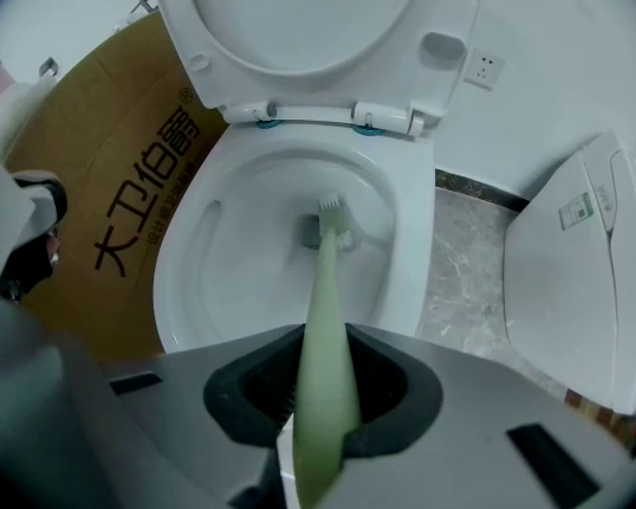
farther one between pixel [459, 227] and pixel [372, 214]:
pixel [459, 227]
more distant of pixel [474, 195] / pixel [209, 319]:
pixel [474, 195]
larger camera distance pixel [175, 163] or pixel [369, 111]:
pixel [175, 163]
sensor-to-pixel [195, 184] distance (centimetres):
24.9
